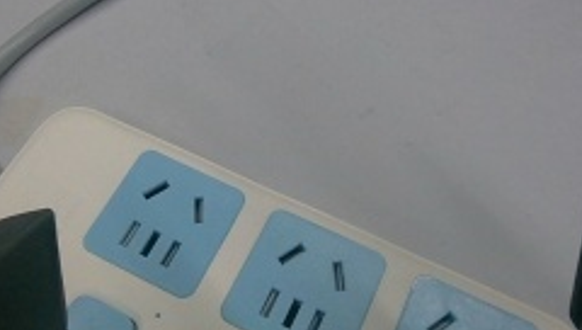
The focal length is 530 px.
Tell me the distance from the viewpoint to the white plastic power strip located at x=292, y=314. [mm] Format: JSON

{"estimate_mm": 131}

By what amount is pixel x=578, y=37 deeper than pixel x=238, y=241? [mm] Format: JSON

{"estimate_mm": 77}

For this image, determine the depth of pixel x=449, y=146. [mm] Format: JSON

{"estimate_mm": 191}

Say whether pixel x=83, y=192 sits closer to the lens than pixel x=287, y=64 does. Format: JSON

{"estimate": true}

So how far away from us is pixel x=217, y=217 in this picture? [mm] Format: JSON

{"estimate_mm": 142}

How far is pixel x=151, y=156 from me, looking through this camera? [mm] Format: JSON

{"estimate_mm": 150}

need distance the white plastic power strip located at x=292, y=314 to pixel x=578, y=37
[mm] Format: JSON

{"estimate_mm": 168}

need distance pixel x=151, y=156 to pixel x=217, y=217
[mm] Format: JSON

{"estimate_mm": 27}

